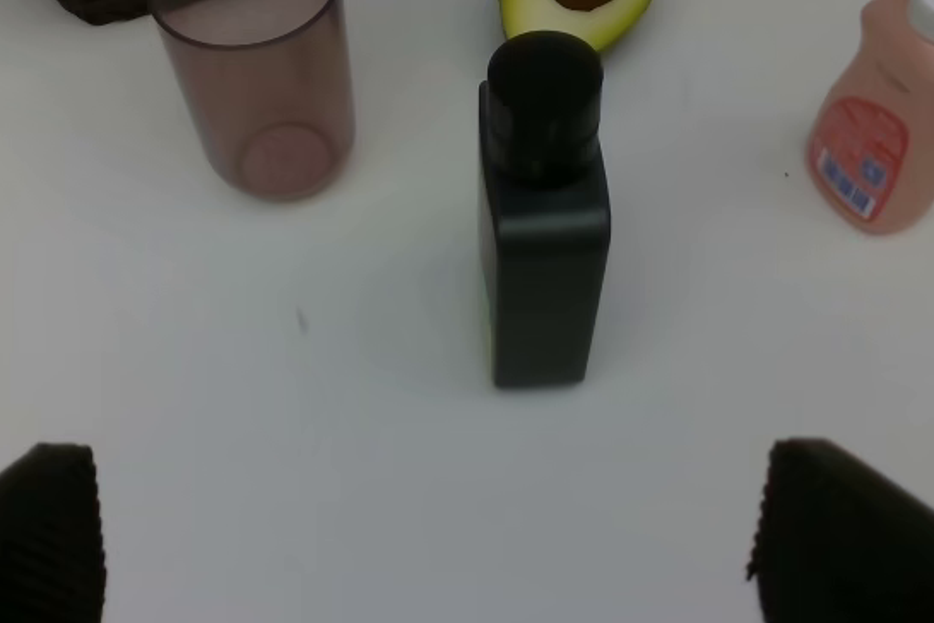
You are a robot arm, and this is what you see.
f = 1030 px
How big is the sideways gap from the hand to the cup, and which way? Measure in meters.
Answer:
From here, 0.052 m to the left.
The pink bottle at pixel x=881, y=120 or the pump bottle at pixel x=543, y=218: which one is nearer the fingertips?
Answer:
The closer one is the pump bottle.
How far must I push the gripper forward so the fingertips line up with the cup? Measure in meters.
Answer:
Looks like 0.238 m.
